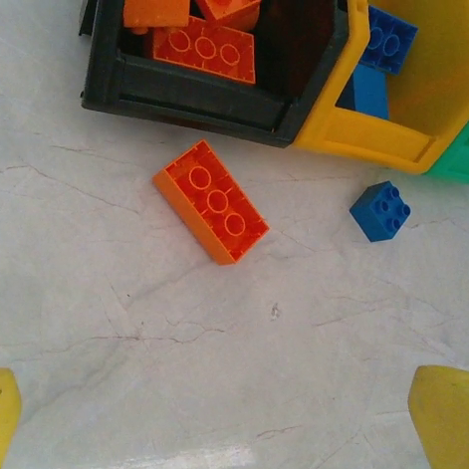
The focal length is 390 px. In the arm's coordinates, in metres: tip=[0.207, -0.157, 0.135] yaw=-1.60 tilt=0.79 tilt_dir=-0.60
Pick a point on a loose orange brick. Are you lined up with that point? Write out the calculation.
Loose orange brick: pixel (210, 202)
Where the gripper would land if lowered vertically: (98, 349)
Error right in the image ≈ 0.055 m
Error up in the image ≈ 0.079 m
Image right, in the arm's axes = (cos(yaw), sin(yaw)) = (cos(-1.60), sin(-1.60)) = (-0.029, -1.000)
Image up, in the arm's axes = (-sin(yaw), cos(yaw)) = (1.000, -0.029)
Move = error right × image right + error up × image up = 0.055 × (-0.029, -1.000) + 0.079 × (1.000, -0.029) = (0.077, -0.057) m
Target = tip + move = (0.207, -0.157) + (0.077, -0.057) = (0.284, -0.214) m
Length of the move = √(0.077² + (-0.057)²) = 0.096 m
Lined up (within 0.02 m)? 0.096 ≥ 0.02, so no
